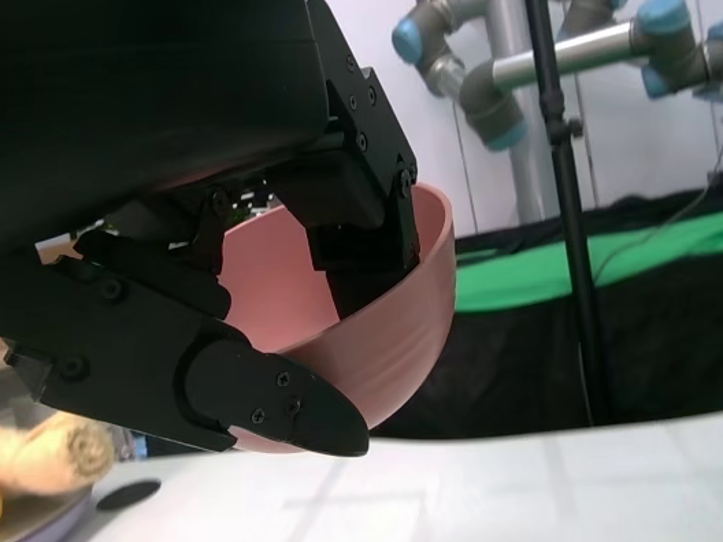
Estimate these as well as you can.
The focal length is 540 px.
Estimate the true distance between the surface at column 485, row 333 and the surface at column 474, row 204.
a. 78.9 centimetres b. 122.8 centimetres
b

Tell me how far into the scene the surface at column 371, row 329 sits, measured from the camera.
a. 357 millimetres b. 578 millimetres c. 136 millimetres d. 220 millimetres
c

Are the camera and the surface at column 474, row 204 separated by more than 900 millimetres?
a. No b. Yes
b

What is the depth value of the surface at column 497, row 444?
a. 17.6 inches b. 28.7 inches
a

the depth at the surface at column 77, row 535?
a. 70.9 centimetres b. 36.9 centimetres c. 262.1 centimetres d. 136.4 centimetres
b

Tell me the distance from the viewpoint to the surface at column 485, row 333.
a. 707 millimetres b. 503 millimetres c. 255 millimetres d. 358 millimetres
a

